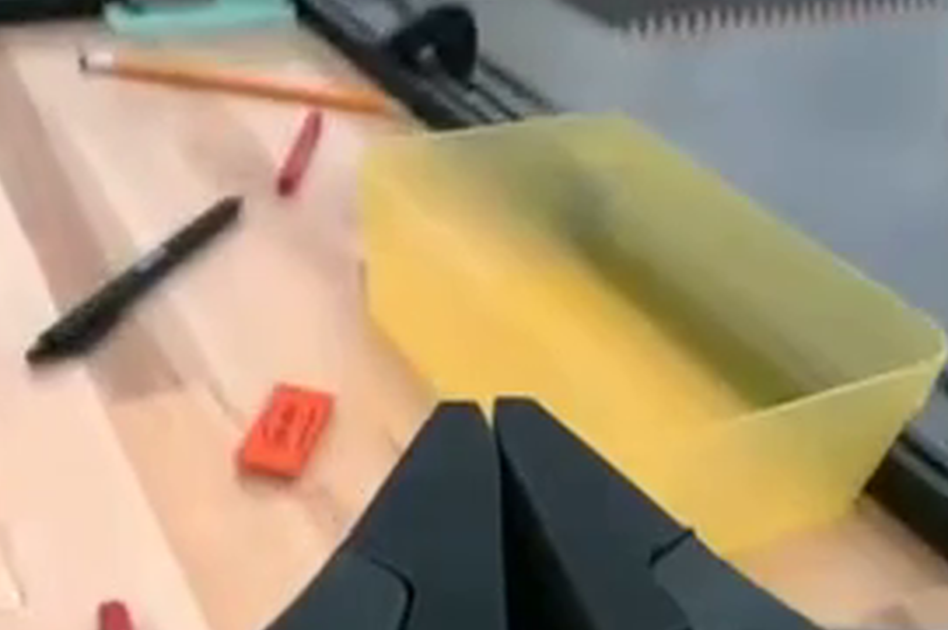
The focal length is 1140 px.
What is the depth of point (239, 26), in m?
0.716
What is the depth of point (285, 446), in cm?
38.3
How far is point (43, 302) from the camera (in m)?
0.448
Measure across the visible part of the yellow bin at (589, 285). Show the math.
Actual size ≈ 20.9 cm
Edges: (372, 148), (868, 476)
Size in pixels = √((868 - 372)² + (476 - 148)²) = 595 px
